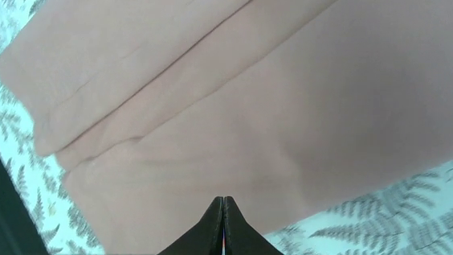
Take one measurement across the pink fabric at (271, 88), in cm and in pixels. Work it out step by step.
Actual span ~ 14.0 cm
Endpoints: (239, 8), (321, 209)
Span in pixels = sqrt((321 - 239)**2 + (209 - 8)**2) = 217 px
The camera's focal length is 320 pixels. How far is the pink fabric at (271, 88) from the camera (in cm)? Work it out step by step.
Distance = focal length * actual span / span in pixels = 320 * 14.0 / 217 = 20.6 cm
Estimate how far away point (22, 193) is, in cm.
33.7
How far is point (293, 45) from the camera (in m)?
0.191
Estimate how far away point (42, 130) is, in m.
0.301
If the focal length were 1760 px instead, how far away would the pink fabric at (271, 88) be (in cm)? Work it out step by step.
Distance = focal length * actual span / span in pixels = 1760 * 14.0 / 217 = 113.5 cm
